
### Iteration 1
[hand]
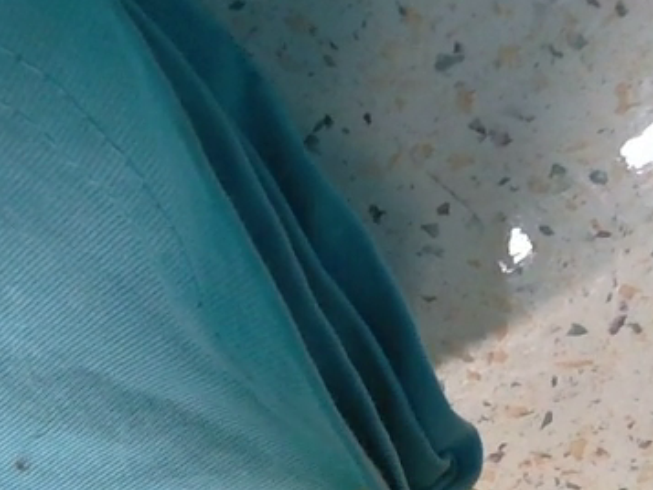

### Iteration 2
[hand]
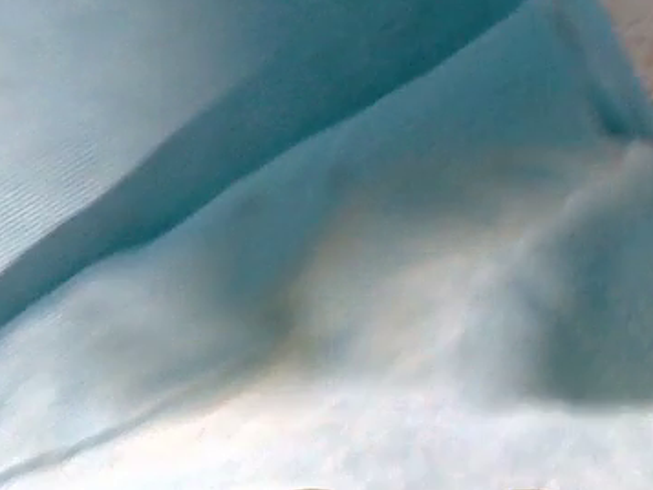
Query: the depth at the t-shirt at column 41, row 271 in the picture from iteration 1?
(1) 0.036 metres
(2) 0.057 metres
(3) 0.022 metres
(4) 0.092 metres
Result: (4)

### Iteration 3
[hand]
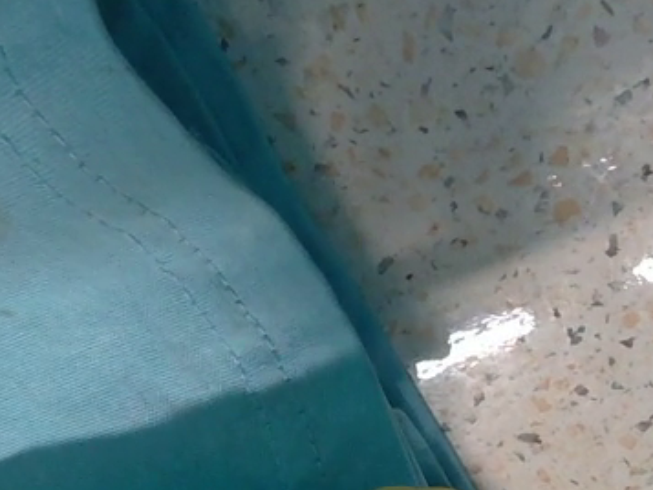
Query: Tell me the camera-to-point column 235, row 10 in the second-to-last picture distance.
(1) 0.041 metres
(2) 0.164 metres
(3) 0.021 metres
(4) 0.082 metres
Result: (4)

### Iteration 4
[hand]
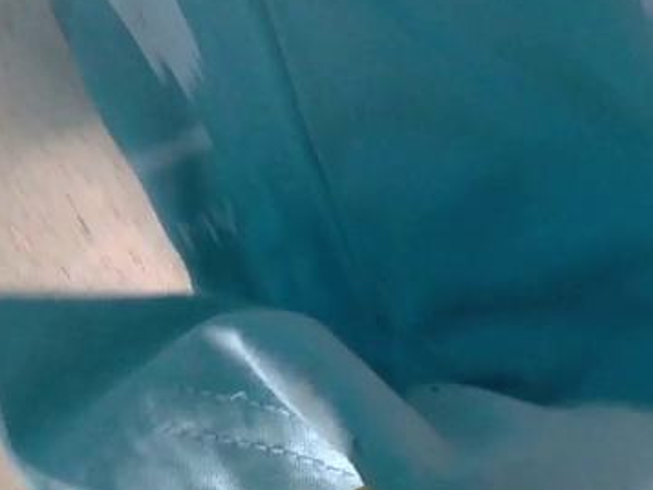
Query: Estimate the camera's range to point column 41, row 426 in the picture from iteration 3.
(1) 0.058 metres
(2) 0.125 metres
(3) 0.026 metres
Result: (2)
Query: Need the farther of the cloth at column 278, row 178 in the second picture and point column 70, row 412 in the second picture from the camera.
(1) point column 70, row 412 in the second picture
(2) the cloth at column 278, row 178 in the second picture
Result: (1)
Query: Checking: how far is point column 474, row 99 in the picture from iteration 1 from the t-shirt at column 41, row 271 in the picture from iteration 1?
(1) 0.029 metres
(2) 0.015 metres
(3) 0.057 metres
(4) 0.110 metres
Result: (3)
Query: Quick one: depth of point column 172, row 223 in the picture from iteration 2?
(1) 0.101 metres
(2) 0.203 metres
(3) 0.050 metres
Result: (1)
